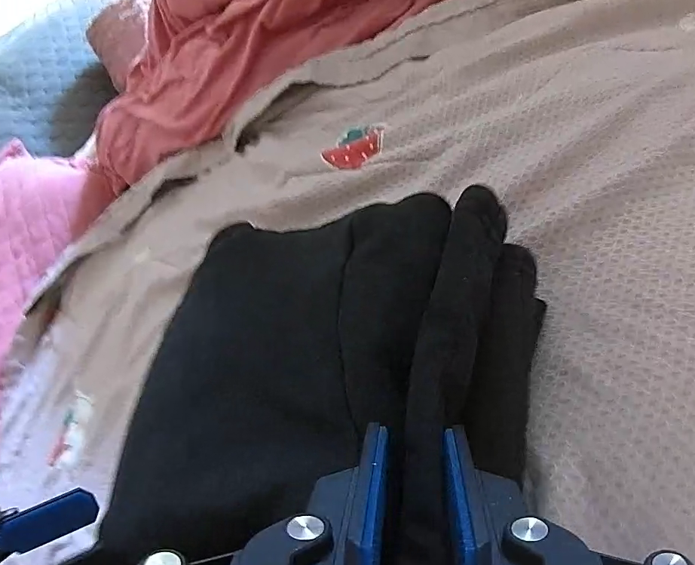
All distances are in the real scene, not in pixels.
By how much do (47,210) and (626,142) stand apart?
89.3cm

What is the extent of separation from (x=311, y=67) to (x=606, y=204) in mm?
353

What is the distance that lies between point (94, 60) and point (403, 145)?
4.027ft

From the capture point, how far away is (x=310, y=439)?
147 mm

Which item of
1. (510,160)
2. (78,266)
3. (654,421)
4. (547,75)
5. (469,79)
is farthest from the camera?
(78,266)

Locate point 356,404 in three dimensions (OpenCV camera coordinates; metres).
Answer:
(0.003, 0.039, 0.144)

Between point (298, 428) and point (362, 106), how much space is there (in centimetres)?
32.3

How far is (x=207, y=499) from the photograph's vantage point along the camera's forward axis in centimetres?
14.5

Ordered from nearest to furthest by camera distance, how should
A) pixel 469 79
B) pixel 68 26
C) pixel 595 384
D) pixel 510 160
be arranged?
pixel 595 384
pixel 510 160
pixel 469 79
pixel 68 26

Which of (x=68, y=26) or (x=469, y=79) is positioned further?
(x=68, y=26)

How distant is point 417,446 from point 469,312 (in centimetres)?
4.7

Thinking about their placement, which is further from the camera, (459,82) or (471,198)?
(459,82)

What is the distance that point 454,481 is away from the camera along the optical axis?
90 millimetres

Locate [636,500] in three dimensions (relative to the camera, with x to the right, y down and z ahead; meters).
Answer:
(0.089, 0.068, 0.112)

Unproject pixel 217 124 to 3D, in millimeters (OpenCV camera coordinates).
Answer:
(-163, -193, 531)

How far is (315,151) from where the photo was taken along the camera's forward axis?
14.99 inches

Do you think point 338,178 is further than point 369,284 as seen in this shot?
Yes

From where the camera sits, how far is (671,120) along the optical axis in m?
0.191

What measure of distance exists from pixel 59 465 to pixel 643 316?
0.489 m

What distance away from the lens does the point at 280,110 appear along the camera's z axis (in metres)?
0.476

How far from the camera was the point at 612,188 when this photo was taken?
0.191m

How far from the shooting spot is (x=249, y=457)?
0.495ft

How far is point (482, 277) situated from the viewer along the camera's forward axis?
0.153m
